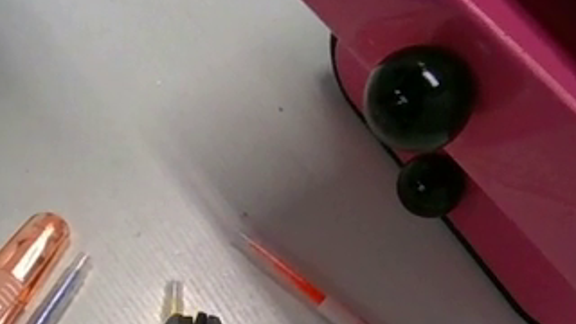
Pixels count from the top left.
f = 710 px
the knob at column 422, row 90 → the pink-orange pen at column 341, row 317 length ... 15.3 cm
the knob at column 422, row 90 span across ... 2.9 cm
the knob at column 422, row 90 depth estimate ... 19.3 cm
